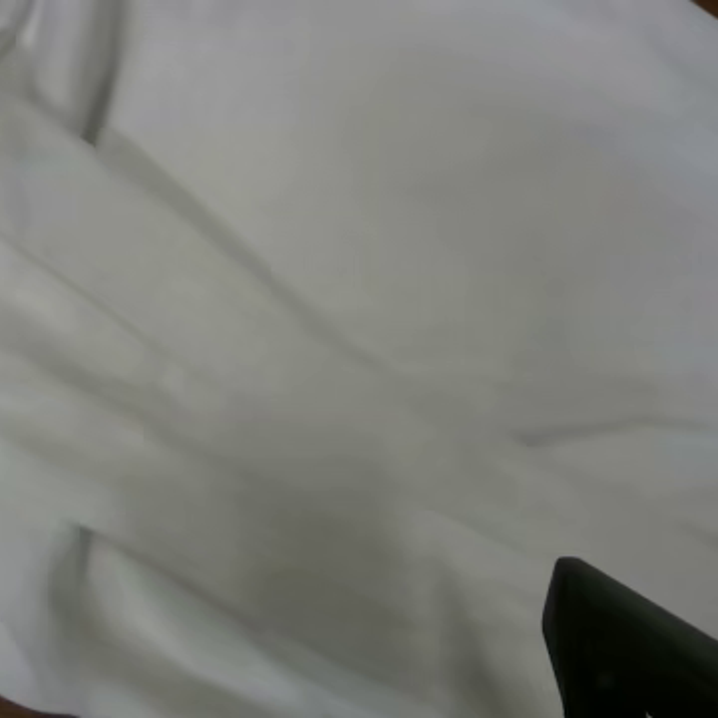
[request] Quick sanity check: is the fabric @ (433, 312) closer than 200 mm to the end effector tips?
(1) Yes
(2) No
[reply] 1
